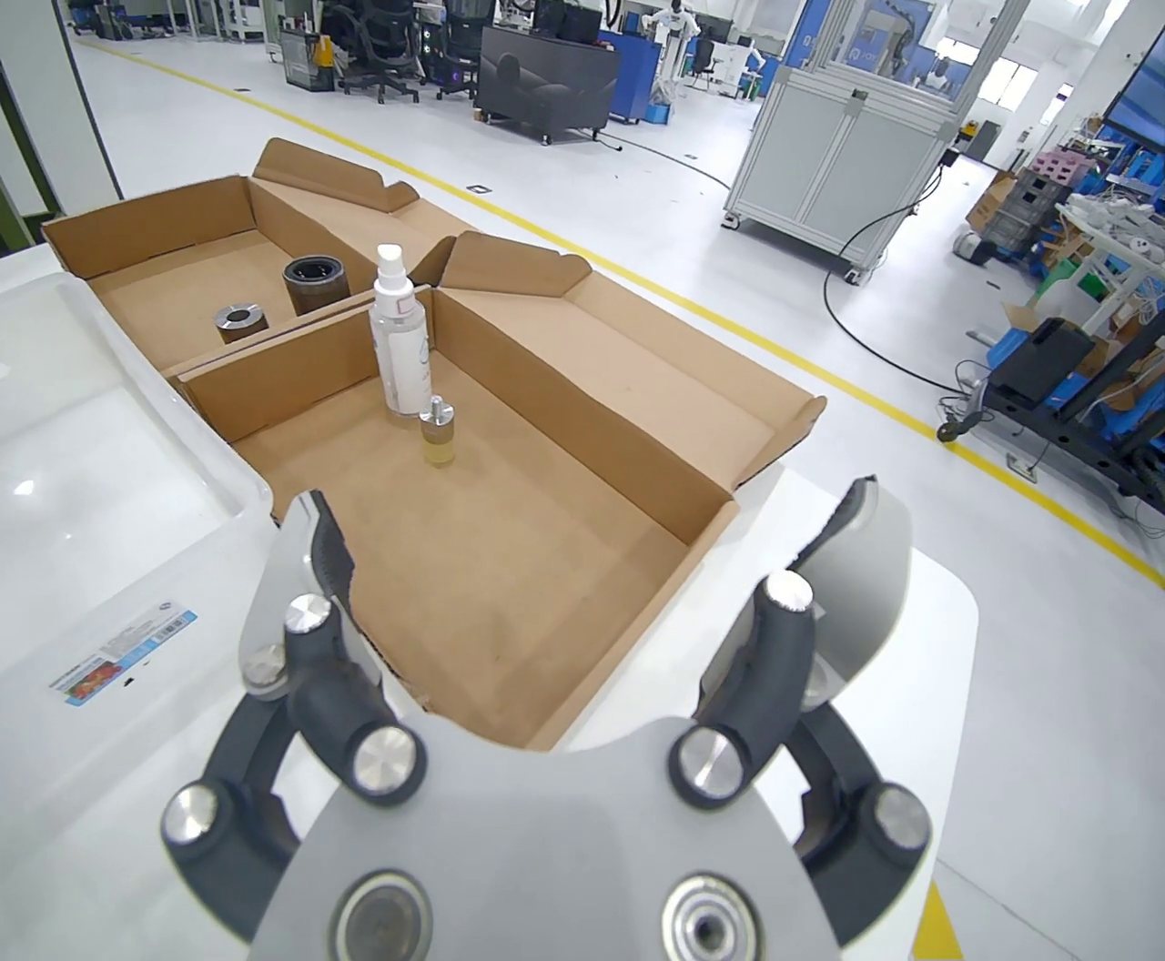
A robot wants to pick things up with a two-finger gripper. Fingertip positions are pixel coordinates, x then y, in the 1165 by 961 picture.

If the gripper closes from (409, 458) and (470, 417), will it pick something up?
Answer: Yes

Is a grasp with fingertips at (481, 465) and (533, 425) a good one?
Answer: No

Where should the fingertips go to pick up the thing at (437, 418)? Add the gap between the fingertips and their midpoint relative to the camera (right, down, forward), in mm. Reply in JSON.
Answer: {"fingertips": [[408, 437], [467, 434]], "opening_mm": 44, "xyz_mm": [-102, -22, 342]}

